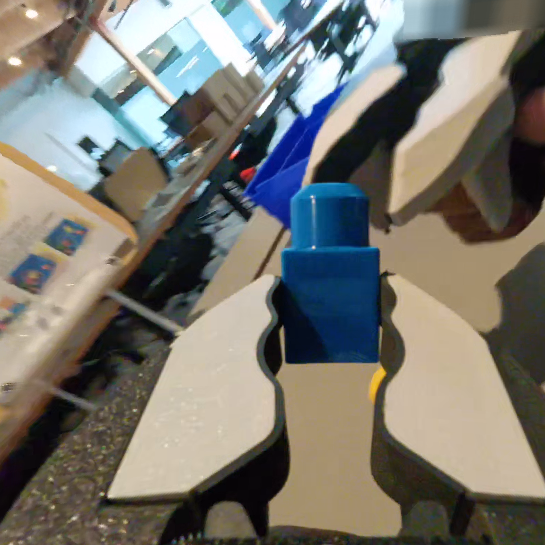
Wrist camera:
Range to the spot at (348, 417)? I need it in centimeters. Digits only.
29.1
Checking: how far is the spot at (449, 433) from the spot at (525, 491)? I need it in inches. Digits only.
0.6
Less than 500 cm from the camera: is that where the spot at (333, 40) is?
yes
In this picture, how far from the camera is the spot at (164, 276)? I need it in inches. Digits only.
93.0
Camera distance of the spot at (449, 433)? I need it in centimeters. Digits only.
6.6
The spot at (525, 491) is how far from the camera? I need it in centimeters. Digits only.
5.4
